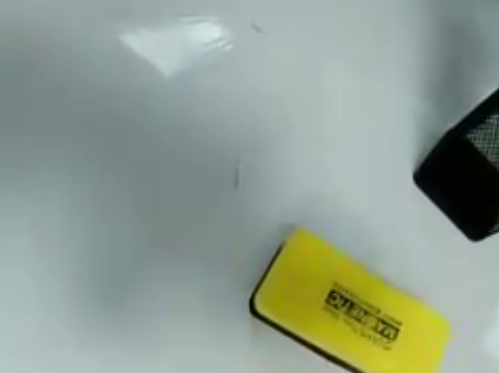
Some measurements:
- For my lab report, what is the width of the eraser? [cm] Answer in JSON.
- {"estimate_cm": 5.1}
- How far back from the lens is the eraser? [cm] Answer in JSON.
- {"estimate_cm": 22.4}
